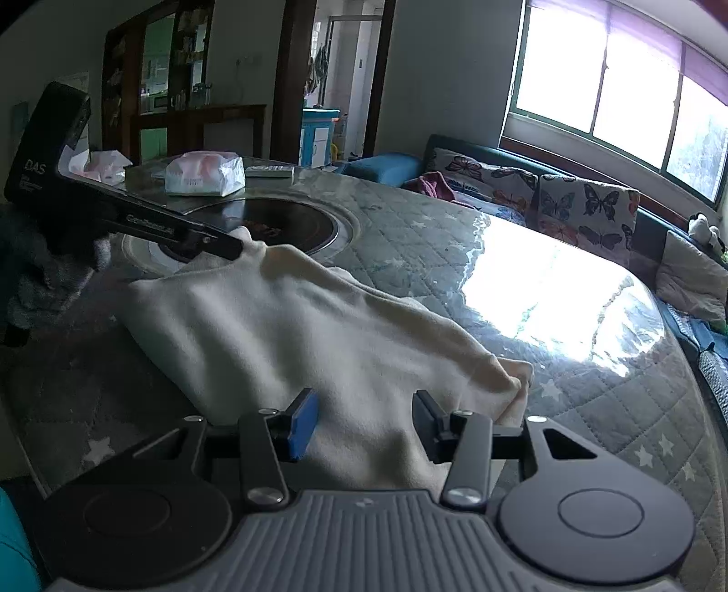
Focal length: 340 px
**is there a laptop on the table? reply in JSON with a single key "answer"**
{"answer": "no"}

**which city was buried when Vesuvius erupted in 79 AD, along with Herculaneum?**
Pompeii was buried along with Herculaneum.

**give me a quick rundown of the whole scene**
A living room with a table under a shiny grey quilted cover with a star pattern, and a crumpled off-white cloth lying on it. A second black gripper reaches in from the left, and a pack that looks like tissues sits farther back. Behind the table there's a blue sofa with butterfly-print cushions under a bright window.

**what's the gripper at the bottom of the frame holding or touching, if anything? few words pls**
Nothing clearly gripped; cloth just beyond it

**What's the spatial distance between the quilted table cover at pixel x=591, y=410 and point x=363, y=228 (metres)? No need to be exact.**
Roughly 0.35 meters.

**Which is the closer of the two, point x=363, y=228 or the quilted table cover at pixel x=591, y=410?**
The quilted table cover at pixel x=591, y=410.

